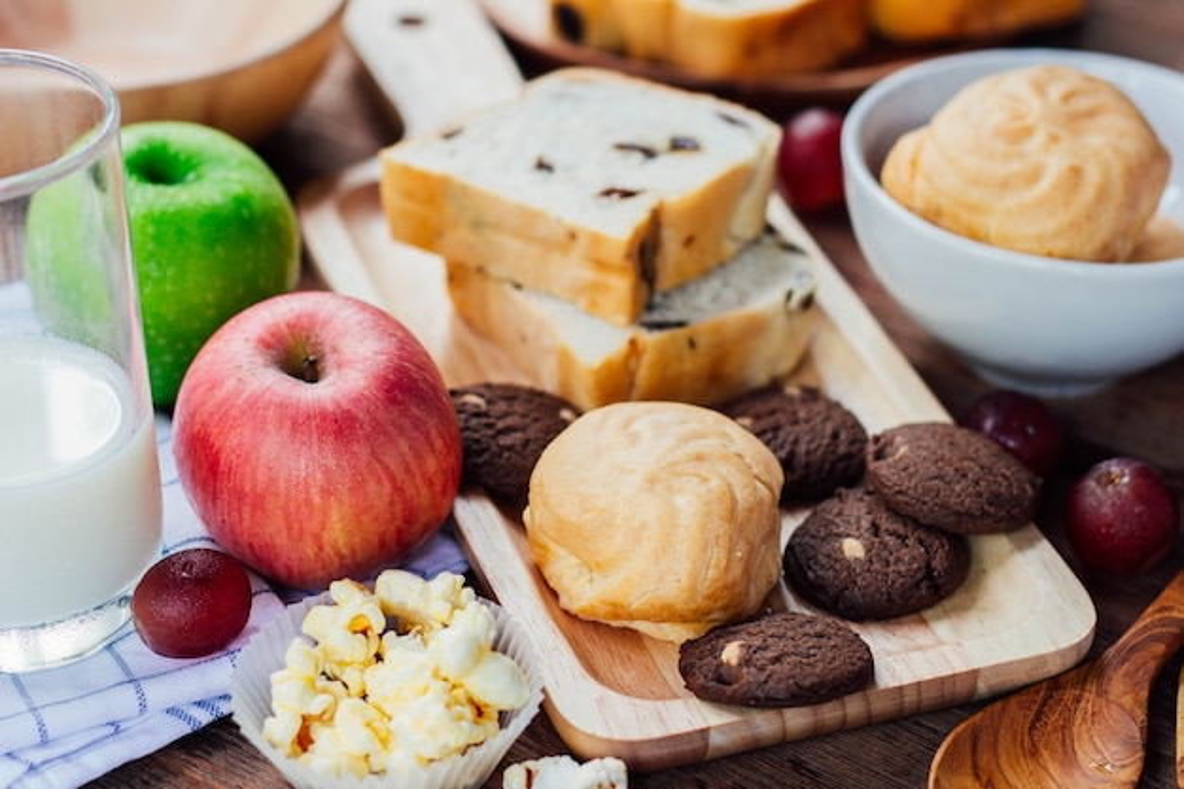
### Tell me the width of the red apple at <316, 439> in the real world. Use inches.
3in, roughly.

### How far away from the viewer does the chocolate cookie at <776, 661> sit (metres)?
The camera is 0.58m from the chocolate cookie at <776, 661>.

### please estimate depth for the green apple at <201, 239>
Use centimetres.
About 67cm from the camera.

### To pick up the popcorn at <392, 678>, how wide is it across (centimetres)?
Maybe 6cm.

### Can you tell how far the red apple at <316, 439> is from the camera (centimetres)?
The red apple at <316, 439> sits about 60cm away.

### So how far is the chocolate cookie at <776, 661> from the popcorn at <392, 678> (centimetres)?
That's roughly 10cm.

